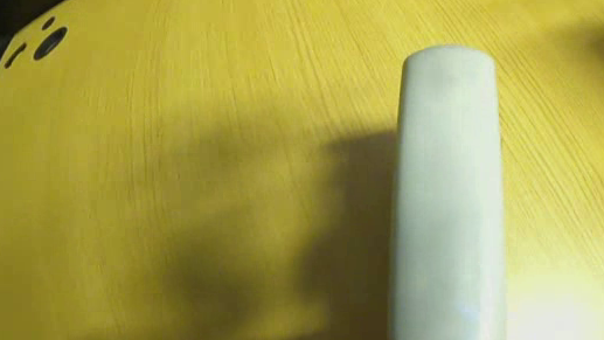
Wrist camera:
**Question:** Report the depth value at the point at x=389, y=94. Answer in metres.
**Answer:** 0.214 metres

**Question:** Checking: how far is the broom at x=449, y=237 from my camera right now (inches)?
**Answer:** 3.2 inches

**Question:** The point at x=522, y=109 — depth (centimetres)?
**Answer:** 19.1 centimetres

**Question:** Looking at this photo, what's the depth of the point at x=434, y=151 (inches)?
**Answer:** 3.6 inches

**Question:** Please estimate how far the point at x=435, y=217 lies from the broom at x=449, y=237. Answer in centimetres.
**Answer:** 0.6 centimetres

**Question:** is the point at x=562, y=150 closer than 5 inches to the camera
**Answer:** no

